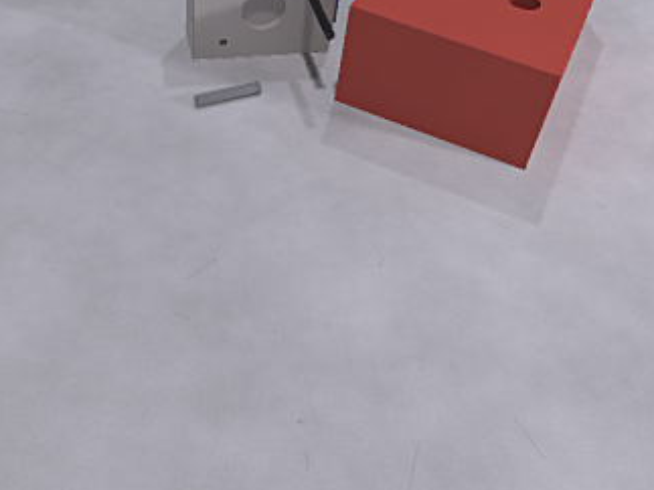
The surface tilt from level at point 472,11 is 0 deg.
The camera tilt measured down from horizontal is 47 deg.
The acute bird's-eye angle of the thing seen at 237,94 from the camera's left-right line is 28 deg.
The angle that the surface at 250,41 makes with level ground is 90 deg.
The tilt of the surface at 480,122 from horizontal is 90 deg.
